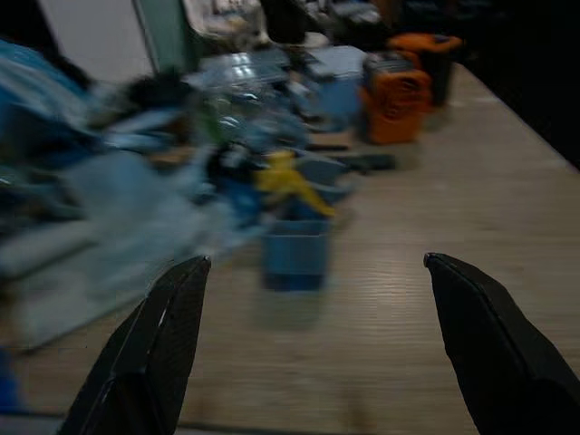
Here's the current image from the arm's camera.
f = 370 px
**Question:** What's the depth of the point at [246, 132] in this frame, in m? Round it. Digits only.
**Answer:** 0.37

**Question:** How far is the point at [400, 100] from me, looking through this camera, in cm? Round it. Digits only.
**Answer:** 38

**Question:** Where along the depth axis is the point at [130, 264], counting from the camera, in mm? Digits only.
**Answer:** 250

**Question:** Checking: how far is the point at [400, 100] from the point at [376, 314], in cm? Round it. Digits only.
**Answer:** 25

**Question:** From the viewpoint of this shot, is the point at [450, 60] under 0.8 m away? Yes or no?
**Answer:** Yes

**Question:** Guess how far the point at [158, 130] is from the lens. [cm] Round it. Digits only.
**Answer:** 34

